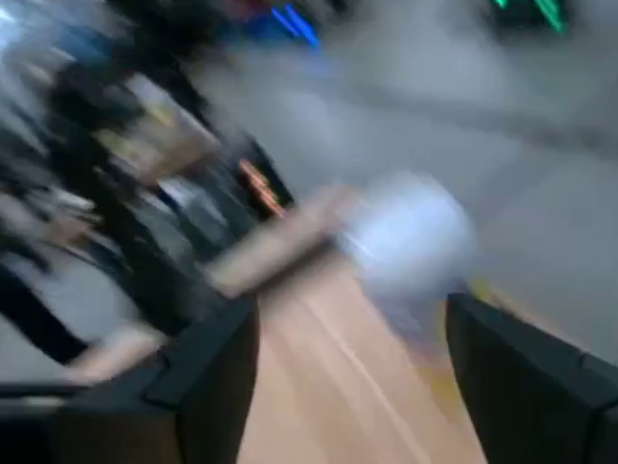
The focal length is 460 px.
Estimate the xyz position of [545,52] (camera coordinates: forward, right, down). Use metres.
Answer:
(2.767, 1.433, -1.086)

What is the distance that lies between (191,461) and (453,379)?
1.403ft

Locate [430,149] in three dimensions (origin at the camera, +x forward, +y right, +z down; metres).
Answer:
(2.584, 0.680, -0.463)

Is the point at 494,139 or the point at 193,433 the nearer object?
the point at 193,433

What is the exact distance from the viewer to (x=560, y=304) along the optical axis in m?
1.467

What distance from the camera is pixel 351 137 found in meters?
3.192

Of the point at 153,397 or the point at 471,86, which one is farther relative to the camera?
the point at 471,86

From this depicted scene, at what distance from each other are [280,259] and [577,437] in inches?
28.65

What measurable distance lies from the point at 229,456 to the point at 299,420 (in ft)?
1.602

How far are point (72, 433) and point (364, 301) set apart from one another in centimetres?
60.4

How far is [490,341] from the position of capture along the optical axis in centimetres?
8.4

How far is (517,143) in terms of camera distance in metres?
2.236

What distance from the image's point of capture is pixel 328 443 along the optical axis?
1.618 feet

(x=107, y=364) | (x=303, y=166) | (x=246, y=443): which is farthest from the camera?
(x=303, y=166)

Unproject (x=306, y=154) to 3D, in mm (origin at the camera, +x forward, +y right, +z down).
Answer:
(3324, -17, -551)

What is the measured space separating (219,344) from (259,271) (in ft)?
2.343

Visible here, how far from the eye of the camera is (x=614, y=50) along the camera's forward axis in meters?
2.406

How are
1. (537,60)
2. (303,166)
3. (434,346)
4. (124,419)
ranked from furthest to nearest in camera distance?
(303,166) > (537,60) > (434,346) > (124,419)

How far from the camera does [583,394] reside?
6.1 centimetres

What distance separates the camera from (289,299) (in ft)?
2.347

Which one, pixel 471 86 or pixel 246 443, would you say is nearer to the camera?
pixel 246 443

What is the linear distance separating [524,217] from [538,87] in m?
1.067

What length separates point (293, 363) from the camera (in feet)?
1.996
